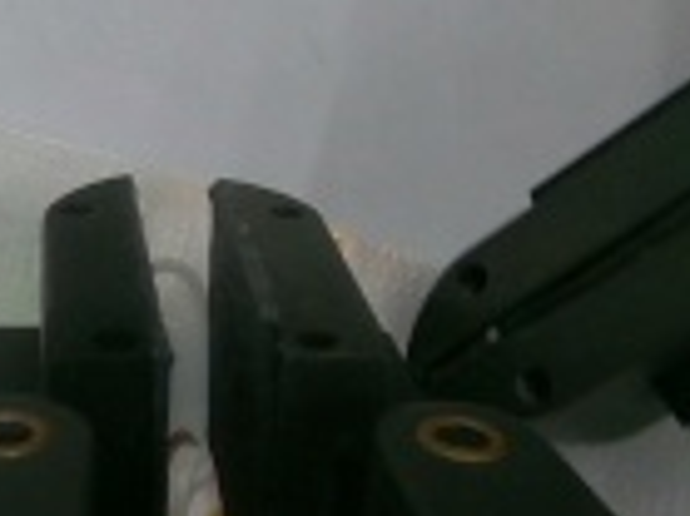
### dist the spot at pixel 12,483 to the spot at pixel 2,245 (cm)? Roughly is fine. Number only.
6

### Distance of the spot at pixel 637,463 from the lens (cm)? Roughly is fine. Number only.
12

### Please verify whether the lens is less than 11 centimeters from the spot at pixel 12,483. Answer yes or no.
yes

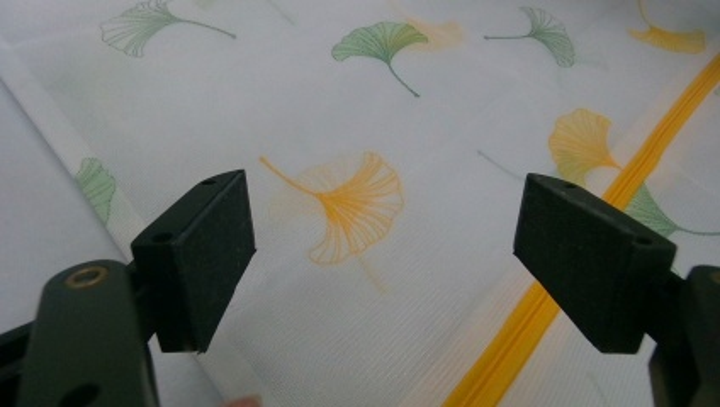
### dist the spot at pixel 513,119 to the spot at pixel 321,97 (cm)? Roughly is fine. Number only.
10

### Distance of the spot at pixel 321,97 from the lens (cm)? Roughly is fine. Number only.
17

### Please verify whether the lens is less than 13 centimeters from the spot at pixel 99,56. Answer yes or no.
no

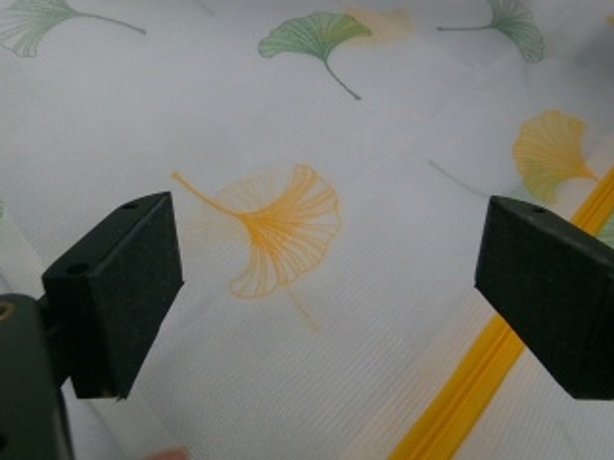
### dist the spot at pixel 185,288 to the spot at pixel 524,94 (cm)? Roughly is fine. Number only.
17

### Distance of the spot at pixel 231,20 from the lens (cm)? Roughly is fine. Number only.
19

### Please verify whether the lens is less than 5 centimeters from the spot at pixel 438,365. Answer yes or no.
no

